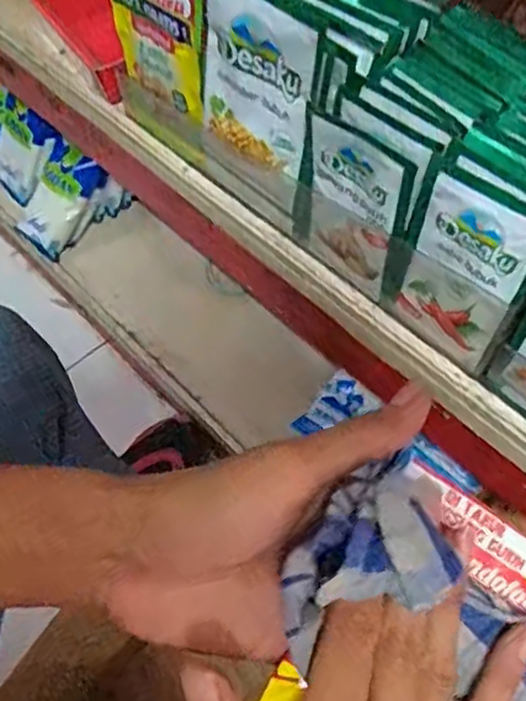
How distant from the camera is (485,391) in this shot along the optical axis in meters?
0.36

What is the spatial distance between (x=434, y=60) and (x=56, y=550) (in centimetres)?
29.2

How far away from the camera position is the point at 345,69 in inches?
13.79

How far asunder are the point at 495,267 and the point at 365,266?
8.1 cm

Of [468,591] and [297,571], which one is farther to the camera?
[468,591]

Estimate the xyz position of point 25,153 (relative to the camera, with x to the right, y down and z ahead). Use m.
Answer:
(-0.347, -0.287, 1.014)

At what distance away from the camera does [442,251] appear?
33.2 cm

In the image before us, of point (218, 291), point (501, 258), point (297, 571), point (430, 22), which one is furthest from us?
point (218, 291)

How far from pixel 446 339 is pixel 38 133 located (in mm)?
807

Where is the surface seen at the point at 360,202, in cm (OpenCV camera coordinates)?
(4.9, -7.4, 35.0)

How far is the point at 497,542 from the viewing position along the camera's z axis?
0.28 metres

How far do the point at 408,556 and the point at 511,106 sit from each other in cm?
22.5

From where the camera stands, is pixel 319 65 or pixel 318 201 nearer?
pixel 319 65

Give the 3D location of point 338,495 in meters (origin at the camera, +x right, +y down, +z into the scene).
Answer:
(0.026, 0.051, 0.241)

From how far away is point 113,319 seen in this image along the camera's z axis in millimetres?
908

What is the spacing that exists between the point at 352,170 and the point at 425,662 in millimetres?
223

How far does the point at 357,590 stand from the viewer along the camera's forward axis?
23.7cm

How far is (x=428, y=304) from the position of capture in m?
0.36

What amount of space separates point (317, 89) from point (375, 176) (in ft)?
0.16

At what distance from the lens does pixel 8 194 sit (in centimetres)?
105.9

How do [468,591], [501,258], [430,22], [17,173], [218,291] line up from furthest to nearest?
1. [17,173]
2. [218,291]
3. [430,22]
4. [501,258]
5. [468,591]

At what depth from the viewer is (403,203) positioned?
0.33 meters

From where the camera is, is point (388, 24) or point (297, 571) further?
point (388, 24)
